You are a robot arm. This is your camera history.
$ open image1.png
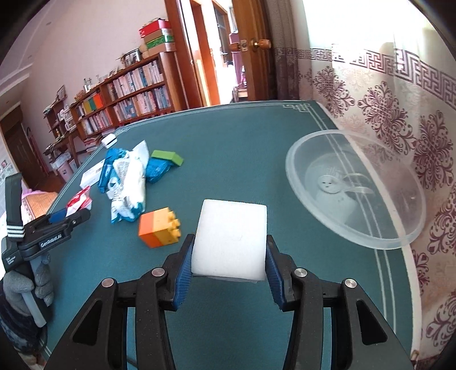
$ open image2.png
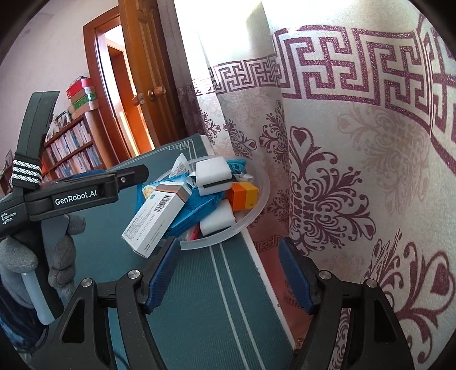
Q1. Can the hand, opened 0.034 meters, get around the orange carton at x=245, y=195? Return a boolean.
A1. False

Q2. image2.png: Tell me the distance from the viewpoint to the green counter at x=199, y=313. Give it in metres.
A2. The range from the camera to the green counter at x=199, y=313 is 0.161 meters.

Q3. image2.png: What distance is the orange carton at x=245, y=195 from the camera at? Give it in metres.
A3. Seen from the camera, the orange carton at x=245, y=195 lies at a depth of 0.251 meters.

